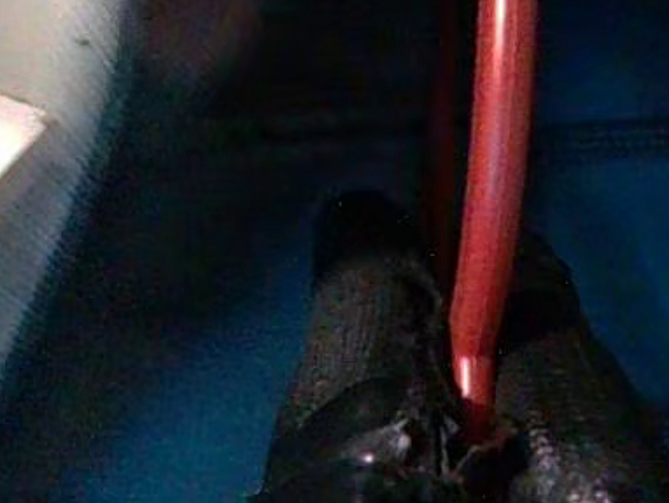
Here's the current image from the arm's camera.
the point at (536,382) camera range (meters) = 0.061
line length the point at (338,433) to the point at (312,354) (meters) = 0.010
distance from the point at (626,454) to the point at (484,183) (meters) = 0.025
